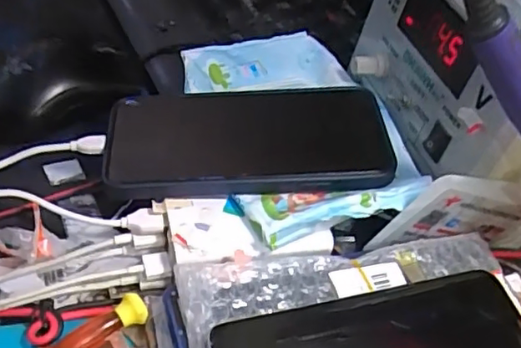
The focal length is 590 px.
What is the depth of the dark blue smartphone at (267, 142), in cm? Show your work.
Opposite edges: (104, 151), (389, 138)
True size across the line of sight ≈ 16.6 cm
Apparent size = √((389 − 104)² + (151 − 138)²) = 285 px
Depth = focal length × true size ÷ apparent size = 590 × 16.6 ÷ 285 = 34.4 cm
